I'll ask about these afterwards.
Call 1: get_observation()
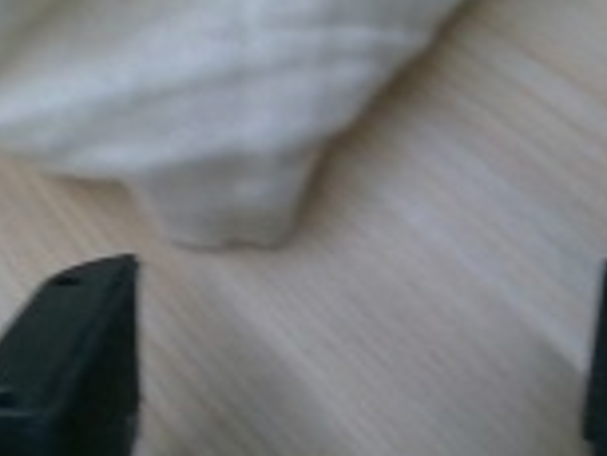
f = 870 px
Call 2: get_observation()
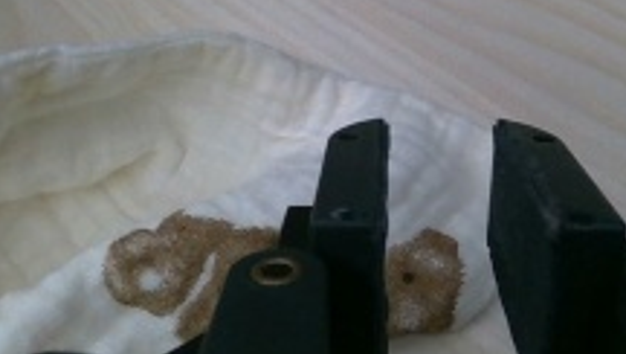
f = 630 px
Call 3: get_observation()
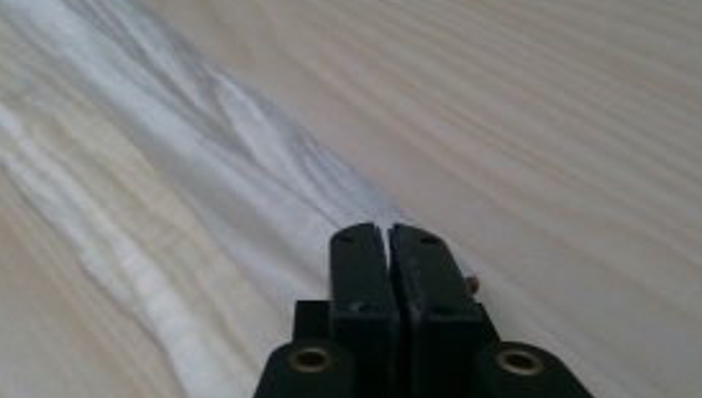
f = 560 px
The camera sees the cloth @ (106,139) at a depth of 0.197 m.
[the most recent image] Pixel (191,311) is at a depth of 0.158 m.
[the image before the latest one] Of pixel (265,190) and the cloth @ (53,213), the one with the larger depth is the cloth @ (53,213).
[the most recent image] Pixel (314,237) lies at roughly 0.167 m from the camera.
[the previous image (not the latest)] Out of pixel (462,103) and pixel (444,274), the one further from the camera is pixel (462,103).
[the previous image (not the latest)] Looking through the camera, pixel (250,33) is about 0.190 m away.
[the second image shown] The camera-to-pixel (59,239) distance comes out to 0.171 m.
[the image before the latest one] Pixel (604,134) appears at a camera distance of 0.161 m.
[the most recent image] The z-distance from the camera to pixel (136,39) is 0.221 m.
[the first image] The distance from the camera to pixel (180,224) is 0.123 m.
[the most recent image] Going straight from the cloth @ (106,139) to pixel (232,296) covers 0.081 m.
